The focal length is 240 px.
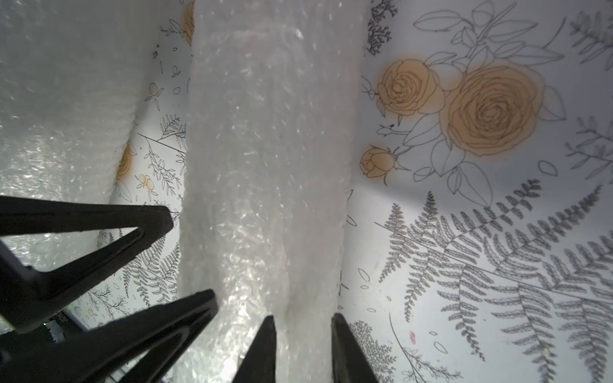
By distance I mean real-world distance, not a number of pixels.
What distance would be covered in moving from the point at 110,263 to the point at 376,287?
150 millimetres

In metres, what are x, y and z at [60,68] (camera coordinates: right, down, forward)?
(-0.147, -0.068, 0.139)

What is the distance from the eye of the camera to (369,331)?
16.4 centimetres

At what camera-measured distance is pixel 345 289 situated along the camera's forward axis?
0.165 m

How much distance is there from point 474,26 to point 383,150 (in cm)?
6.6

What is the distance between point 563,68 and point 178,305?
0.598 ft

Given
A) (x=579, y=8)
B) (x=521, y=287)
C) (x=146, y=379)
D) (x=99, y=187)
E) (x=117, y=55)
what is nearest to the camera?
(x=146, y=379)

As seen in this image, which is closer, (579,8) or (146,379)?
(146,379)

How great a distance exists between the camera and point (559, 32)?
0.348 ft

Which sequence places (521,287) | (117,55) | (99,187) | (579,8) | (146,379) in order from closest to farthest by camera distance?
(146,379) < (579,8) < (521,287) < (117,55) < (99,187)

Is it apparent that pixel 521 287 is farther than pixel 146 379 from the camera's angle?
Yes

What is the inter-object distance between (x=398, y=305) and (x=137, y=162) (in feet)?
0.798

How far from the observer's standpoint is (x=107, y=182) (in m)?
0.202

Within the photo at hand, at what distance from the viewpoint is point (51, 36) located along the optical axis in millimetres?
131

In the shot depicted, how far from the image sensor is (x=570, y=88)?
0.108 meters

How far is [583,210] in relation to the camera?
0.114 m

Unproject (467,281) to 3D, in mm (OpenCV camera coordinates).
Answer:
(90, 47, 137)

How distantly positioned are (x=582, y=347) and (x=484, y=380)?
50 millimetres

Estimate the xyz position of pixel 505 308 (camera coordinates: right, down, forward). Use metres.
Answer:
(0.108, 0.059, 0.132)

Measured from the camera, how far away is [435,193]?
13.5cm

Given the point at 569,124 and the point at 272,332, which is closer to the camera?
the point at 272,332

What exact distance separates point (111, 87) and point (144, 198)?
97mm

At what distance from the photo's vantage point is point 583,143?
0.360 feet
